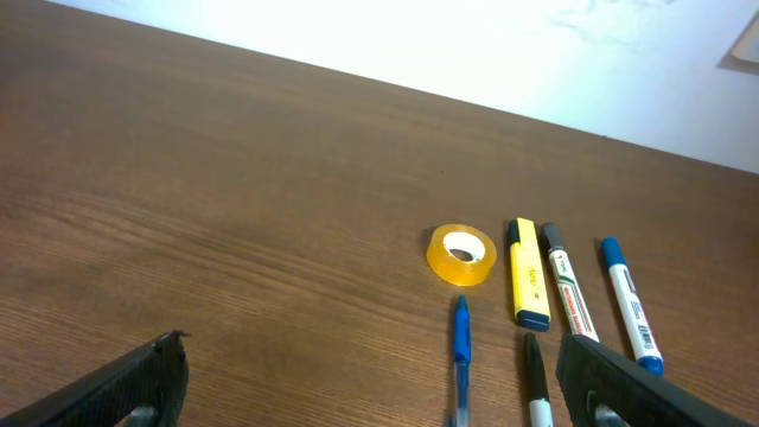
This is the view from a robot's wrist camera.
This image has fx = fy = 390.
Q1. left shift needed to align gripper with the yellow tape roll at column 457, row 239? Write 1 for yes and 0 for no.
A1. 0

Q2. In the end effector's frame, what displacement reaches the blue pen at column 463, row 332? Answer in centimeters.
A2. 6.0 to the right, 11.6 down, 13.7 forward

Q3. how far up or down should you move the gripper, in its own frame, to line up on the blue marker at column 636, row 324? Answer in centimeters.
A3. 12.8 down

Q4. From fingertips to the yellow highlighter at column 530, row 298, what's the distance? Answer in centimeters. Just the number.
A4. 23.6

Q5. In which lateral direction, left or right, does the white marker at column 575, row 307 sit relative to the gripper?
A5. right

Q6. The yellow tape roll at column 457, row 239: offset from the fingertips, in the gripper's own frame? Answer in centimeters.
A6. 6.8 to the right, 8.7 down, 22.0 forward

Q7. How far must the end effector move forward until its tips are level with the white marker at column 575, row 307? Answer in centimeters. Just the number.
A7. 16.8

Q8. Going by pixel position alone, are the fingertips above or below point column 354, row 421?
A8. above

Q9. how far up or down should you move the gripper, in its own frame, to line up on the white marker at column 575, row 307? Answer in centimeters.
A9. 11.9 down

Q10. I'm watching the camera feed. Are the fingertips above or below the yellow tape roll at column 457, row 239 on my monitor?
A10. below

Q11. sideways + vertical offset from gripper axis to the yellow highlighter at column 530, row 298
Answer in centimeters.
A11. 11.8 to the right, 11.2 down

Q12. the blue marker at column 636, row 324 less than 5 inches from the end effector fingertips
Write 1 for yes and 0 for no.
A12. 0

